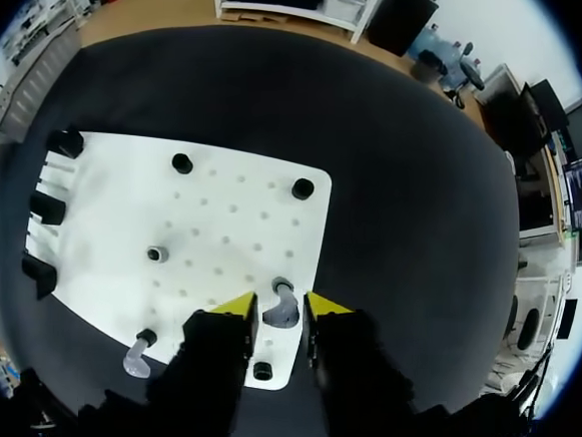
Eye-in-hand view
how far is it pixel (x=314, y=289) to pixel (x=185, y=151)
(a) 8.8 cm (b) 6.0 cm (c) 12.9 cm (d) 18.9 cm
(c) 12.9 cm
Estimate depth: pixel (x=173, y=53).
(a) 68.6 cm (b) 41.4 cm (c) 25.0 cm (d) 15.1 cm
(d) 15.1 cm
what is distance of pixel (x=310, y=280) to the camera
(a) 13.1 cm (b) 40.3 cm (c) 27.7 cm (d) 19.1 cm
(a) 13.1 cm
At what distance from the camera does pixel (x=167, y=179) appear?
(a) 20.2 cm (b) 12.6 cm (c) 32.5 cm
(b) 12.6 cm
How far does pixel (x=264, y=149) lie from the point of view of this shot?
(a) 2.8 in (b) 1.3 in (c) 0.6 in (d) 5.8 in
(d) 5.8 in
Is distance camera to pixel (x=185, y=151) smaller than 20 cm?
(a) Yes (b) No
(a) Yes
